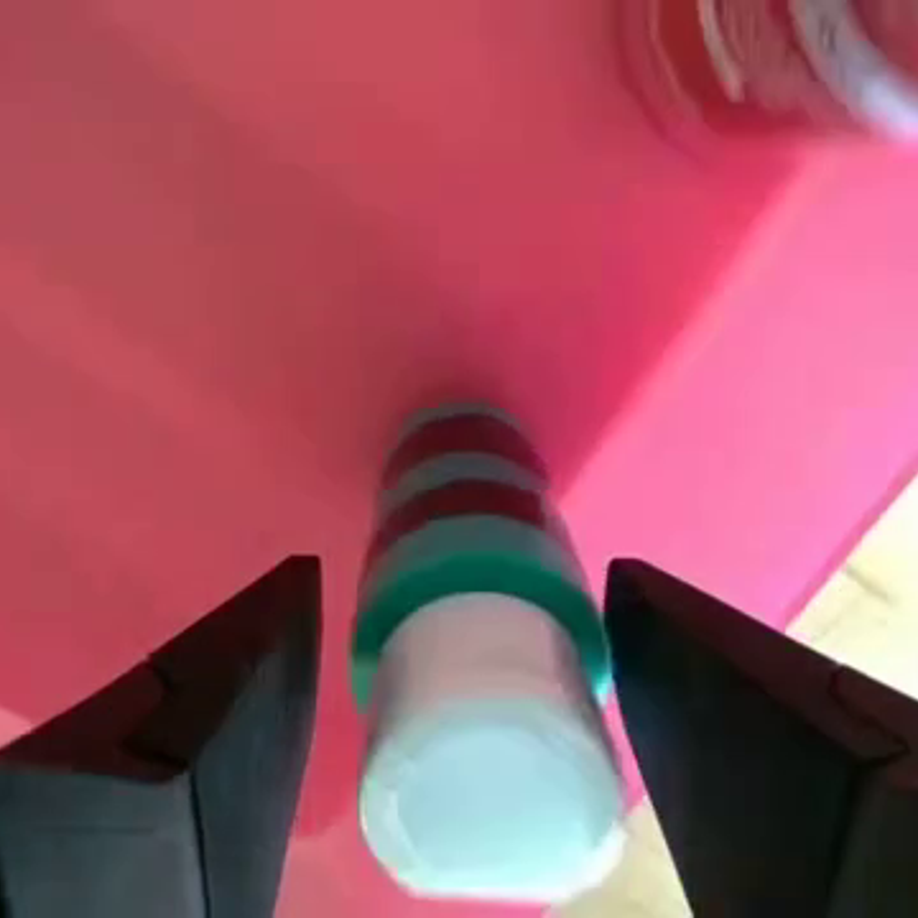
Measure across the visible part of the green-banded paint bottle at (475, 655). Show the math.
Physical size ≈ 2.9 cm
Edges: (354, 660), (609, 650)
Size in the image = √((609 - 354)² + (660 - 650)²) = 255 px
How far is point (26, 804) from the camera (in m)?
0.038
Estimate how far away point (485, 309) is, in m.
0.168
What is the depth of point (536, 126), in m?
0.157
